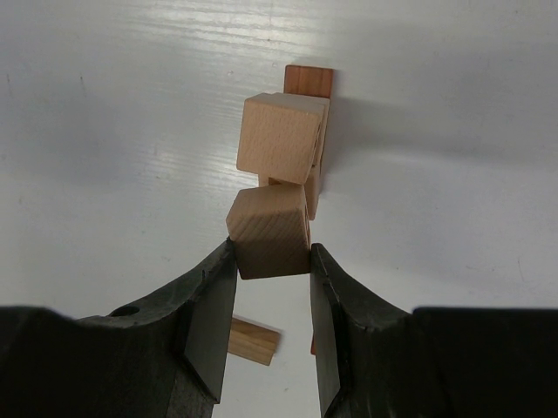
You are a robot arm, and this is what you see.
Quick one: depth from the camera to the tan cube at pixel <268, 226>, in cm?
Its depth is about 13.3 centimetres.
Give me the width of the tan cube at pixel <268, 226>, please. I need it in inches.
1.2 inches or so.
